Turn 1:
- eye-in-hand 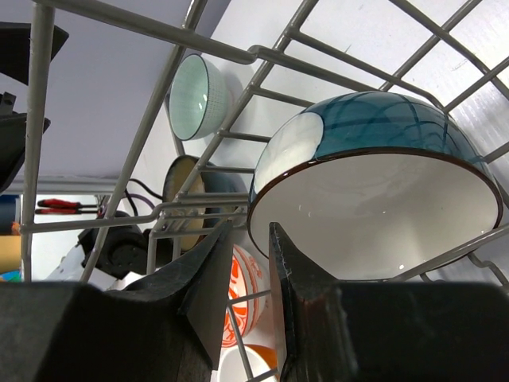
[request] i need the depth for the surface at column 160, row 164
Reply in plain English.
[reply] The distance from the camera to the surface at column 160, row 164 is 60.7 cm.
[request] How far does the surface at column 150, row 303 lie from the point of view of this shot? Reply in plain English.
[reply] Seen from the camera, the surface at column 150, row 303 lies at a depth of 4.8 cm.
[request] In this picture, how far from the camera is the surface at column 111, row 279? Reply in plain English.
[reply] The distance between the lens and the surface at column 111, row 279 is 42.5 cm.
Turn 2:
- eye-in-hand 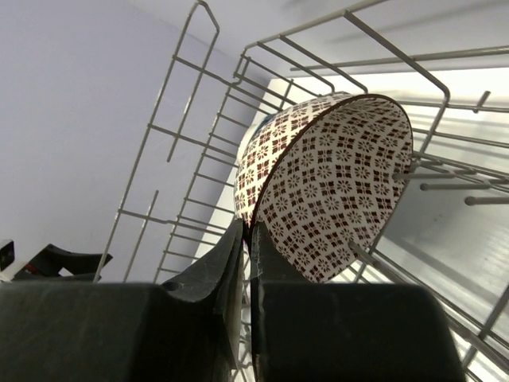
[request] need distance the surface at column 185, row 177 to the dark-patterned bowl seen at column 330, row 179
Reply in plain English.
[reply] The dark-patterned bowl seen at column 330, row 179 lies at a distance from the surface at column 185, row 177 of about 68.5 cm.
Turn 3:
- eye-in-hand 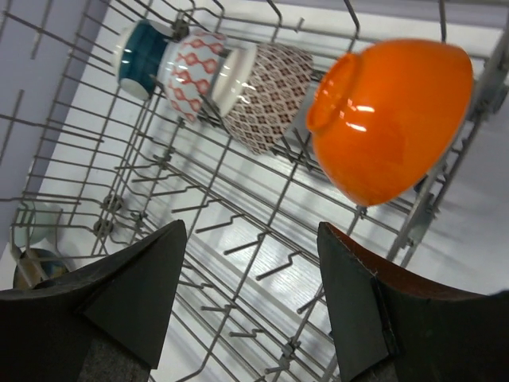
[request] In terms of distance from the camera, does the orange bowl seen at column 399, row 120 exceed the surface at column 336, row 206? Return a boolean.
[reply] false
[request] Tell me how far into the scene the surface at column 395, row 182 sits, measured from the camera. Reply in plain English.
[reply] Measured from the camera, the surface at column 395, row 182 is 17.6 cm away.
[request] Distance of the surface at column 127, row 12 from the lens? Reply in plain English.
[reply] Along the camera's viewing axis, the surface at column 127, row 12 is 67.9 cm out.
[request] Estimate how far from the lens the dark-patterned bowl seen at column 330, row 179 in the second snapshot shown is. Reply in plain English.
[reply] Looking through the camera, the dark-patterned bowl seen at column 330, row 179 in the second snapshot shown is about 18.6 cm away.
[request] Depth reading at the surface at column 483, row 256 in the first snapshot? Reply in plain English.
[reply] The surface at column 483, row 256 in the first snapshot appears at a camera distance of 20.1 cm.
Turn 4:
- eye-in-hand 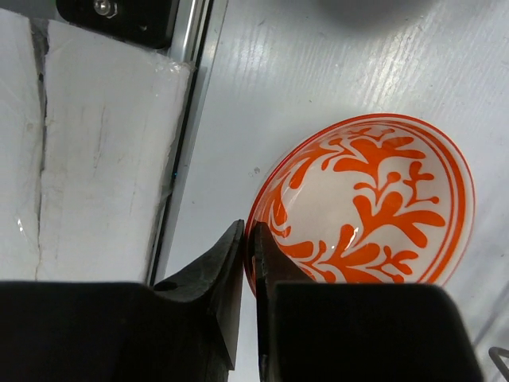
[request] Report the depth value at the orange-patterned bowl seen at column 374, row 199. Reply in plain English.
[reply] From the viewpoint of this photo, the orange-patterned bowl seen at column 374, row 199 is 17.9 cm away.
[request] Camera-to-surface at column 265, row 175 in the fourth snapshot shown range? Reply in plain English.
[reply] From where the picture was taken, the surface at column 265, row 175 in the fourth snapshot shown is about 20.6 cm away.
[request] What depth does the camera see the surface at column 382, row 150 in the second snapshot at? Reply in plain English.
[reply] Relative to the camera, the surface at column 382, row 150 in the second snapshot sits at a depth of 18.2 cm.
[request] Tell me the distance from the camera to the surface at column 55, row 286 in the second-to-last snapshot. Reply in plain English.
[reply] The surface at column 55, row 286 in the second-to-last snapshot lies at roughly 7.5 cm from the camera.
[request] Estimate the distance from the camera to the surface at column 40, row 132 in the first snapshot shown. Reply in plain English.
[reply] Along the camera's viewing axis, the surface at column 40, row 132 in the first snapshot shown is 10.7 cm out.
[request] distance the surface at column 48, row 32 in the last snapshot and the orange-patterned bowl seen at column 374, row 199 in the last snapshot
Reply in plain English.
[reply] The distance separating the surface at column 48, row 32 in the last snapshot and the orange-patterned bowl seen at column 374, row 199 in the last snapshot is roughly 22.1 cm.
